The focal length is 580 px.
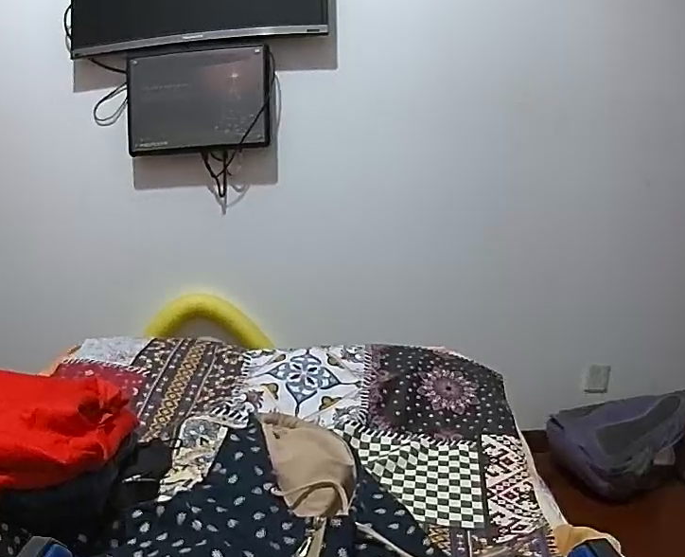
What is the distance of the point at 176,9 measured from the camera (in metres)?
1.443

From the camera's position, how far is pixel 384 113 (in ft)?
5.217

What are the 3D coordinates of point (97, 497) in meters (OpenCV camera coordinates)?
(-0.241, 0.208, 0.507)

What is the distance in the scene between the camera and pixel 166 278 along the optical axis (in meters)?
1.656

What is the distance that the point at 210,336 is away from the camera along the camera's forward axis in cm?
167.5

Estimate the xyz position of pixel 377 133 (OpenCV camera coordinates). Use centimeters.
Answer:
(9.7, -40.8, 160.1)

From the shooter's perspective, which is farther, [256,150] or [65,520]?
[256,150]

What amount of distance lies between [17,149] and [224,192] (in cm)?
66.7

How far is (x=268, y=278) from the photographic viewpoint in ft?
5.484

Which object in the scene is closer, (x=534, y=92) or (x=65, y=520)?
(x=65, y=520)

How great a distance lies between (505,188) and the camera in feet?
5.386

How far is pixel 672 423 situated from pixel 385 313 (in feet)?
3.020

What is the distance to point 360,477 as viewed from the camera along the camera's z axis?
2.180 ft

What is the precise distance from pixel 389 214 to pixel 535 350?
621mm

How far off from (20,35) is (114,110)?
422 millimetres

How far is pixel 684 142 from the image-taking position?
1621 millimetres

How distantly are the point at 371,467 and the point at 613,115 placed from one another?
140.2cm

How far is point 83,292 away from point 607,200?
161.2 centimetres

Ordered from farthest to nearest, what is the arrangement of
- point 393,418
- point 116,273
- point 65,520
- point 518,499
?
point 116,273 > point 393,418 > point 518,499 > point 65,520

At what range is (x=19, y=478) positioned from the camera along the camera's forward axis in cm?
45.5

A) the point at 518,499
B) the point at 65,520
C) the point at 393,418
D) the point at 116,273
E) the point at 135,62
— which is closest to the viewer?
the point at 65,520

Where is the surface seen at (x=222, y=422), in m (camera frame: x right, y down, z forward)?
(-0.169, 0.201, 0.794)
